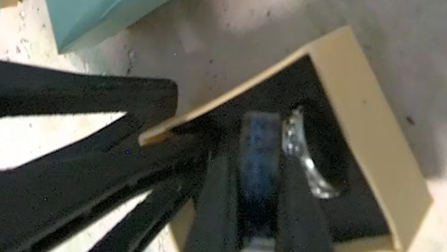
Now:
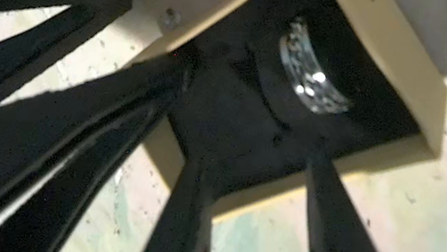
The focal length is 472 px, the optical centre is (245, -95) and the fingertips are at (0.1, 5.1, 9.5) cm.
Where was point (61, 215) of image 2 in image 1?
out of view
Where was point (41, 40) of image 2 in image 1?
[99, 144]
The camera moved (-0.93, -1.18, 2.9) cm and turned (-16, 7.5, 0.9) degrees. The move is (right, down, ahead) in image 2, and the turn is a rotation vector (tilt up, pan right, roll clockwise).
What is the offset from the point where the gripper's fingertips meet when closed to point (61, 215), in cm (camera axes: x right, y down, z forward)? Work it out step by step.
In image 1: out of view, so can't triangulate
Estimated depth ≈ 10.7 cm
Right of the camera ≈ -4.2 cm
Down from the camera ≈ 6.5 cm
Offset = (right, down, depth) − fingertips = (-4.2, 6.5, 10.7) − (0.1, 5.1, 9.5) = (-4.3, 1.4, 1.2) cm
If I closed now, would that point be between the fingertips? no
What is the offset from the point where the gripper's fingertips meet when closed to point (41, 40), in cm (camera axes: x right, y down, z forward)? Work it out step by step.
In image 1: (99, 144)
Lens distortion: small, but non-square pixels can throw off triangulation
Estimated depth ≈ 13.3 cm
Right of the camera ≈ -5.8 cm
Down from the camera ≈ 3.6 cm
Offset = (right, down, depth) − fingertips = (-5.8, 3.6, 13.3) − (0.1, 5.1, 9.5) = (-5.9, -1.5, 3.8) cm
If I closed now, would that point be between the fingertips? no
